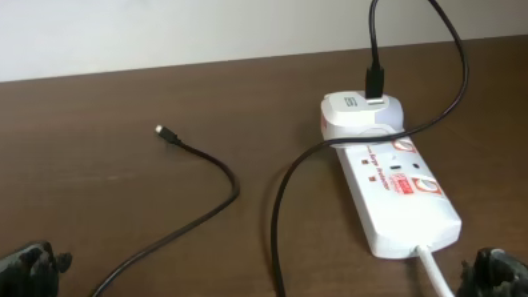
<question>how far sideways is the socket @ (394,192) from the tool tip
Tell me briefly.</question>
<answer>Maybe 94mm to the right.</answer>
<question>How much more must the gripper move forward for its fingers to be level with the socket @ (394,192)? Tell me briefly.</question>
<answer>Approx. 196mm.</answer>
